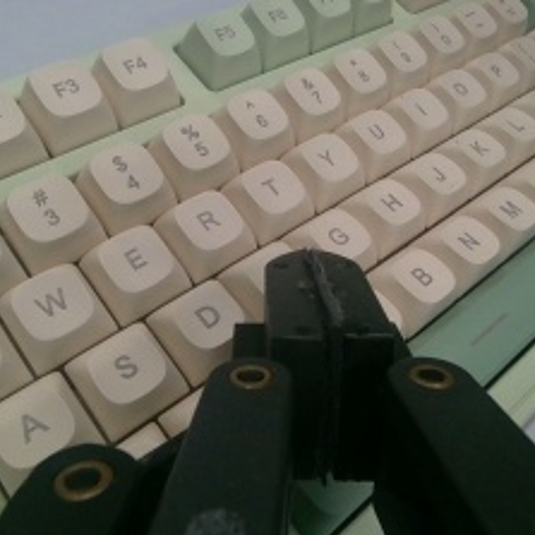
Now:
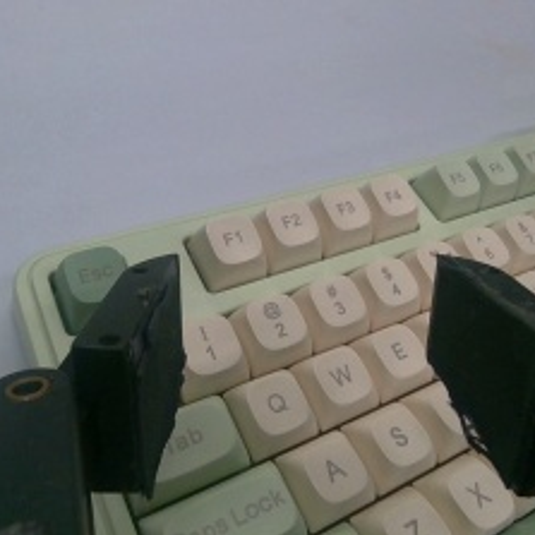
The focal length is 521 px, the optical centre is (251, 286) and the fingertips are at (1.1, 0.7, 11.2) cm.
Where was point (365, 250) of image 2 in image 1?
[108, 139]
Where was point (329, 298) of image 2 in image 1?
[37, 207]
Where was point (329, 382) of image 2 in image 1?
[35, 315]
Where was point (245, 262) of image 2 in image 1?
out of view
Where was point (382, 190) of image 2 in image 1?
[119, 60]
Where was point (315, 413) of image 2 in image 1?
[22, 356]
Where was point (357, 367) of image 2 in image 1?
[76, 289]
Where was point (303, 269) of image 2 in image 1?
[21, 175]
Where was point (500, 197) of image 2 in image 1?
[289, 52]
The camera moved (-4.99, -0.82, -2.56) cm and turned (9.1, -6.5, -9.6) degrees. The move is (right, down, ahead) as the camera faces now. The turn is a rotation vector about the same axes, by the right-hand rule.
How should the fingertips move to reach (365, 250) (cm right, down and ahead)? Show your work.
Match in image 1: (108, 139)
Lens distortion: small
Without the rotation = (108, 139) rotated by (-9.1, 6.5, 9.6) degrees = (192, 211)
Shift in x = 192 - 365 = -173 px
Pixels from centre = 192 - 251 = -59 px
Depth = (focal length · move right - pixels from centre · move ahead) / shift = (521 · (-4.99) - (-59) · (-2.56)) / (-173) = (-2599.79 - 151.04) / (-173) = -2750.83 / (-173) = 15.9 cm
Right of the camera = (x - centre x) · depth / focal length = (365 - 251) · 15.9 / 521 = 3.5 cm
Down from the camera = (y - centre y) · depth / focal length = (250 - 286) · 15.9 / 521 = -1.1 cm
From the fingertips = (right, down, depth) - fingertips = (3.5, -1.1, 15.9) - (1.1, 0.7, 11.2) = (2.4, -1.8, 4.7) cm
Between the fingers? no
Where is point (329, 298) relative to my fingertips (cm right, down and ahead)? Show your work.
Match in image 1: (37, 207)
Lens distortion: small
Without the rotation = (37, 207) rotated by (-9.1, 6.5, 9.6) degrees = (114, 264)
Shift in x = 114 - 329 = -215 px
Pixels from centre = 114 - 251 = -137 px
Depth = (focal length · move right - pixels from centre · move ahead) / shift = (521 · (-4.99) - (-137) · (-2.56)) / (-215) = (-2599.79 - 350.72) / (-215) = -2950.51 / (-215) = 13.7 cm
Right of the camera = (x - centre x) · depth / focal length = (329 - 251) · 13.7 / 521 = 2.1 cm
Down from the camera = (y - centre y) · depth / focal length = (298 - 286) · 13.7 / 521 = 0.3 cm
From the fingertips = (right, down, depth) - fingertips = (2.1, 0.3, 13.7) - (1.1, 0.7, 11.2) = (1.0, -0.4, 2.5) cm
Between the fingers? no
